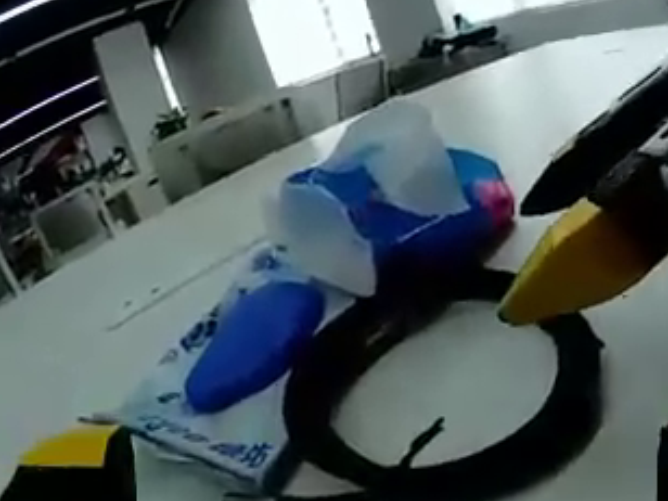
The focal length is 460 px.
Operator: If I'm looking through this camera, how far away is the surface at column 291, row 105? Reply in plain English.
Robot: Estimated at 128.9 cm.
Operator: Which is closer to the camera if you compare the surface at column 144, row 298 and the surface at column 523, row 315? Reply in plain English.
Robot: Closer: the surface at column 523, row 315
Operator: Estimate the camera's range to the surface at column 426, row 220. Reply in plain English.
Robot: I'd say 26.3 cm.
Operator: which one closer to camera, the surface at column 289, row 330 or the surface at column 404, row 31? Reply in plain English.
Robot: The surface at column 289, row 330, I think.
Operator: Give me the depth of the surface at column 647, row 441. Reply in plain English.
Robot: It's 12.3 cm away.
